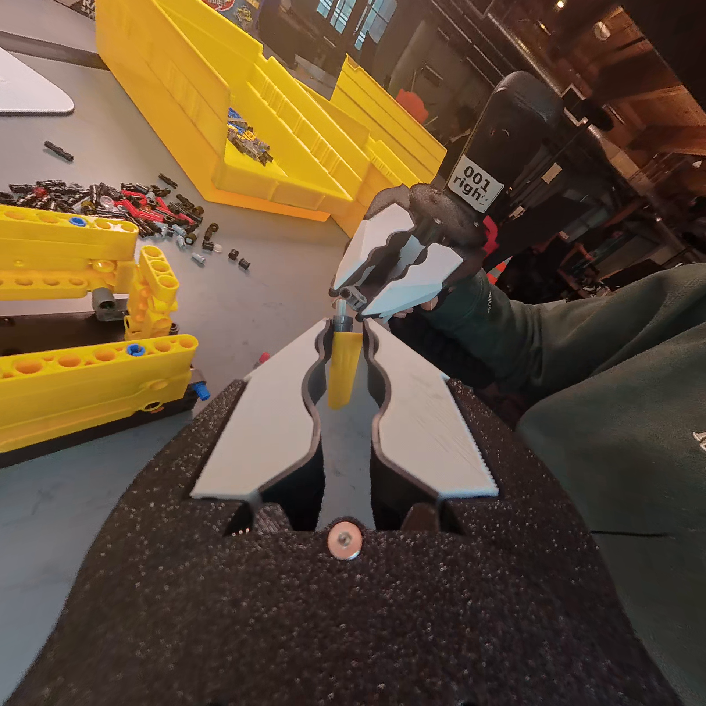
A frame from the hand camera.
A string stretched from the point at (x=453, y=274) to the short grey pin seen at (x=342, y=306) would measure 98 mm.
The camera sees the point at (x=453, y=274) at a depth of 202 mm.
Seen from the camera, the short grey pin seen at (x=342, y=306) lies at a depth of 145 mm.
